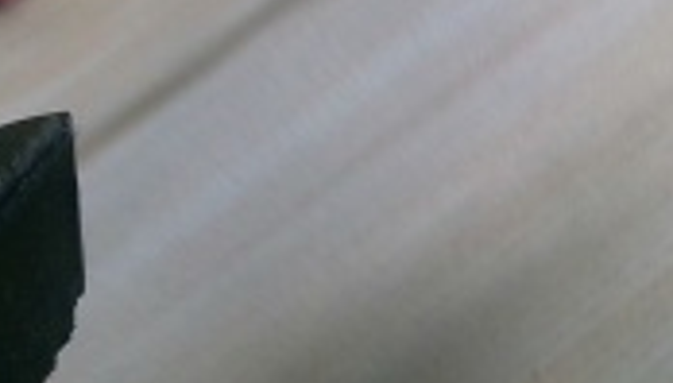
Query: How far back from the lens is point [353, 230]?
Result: 14.7 centimetres
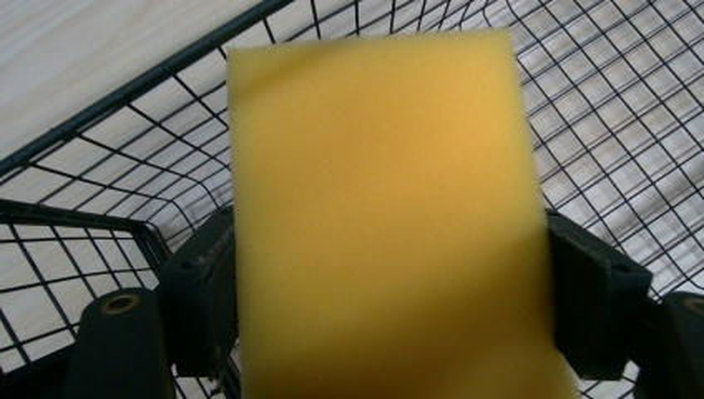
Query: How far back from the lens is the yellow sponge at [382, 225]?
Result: 7.7 centimetres
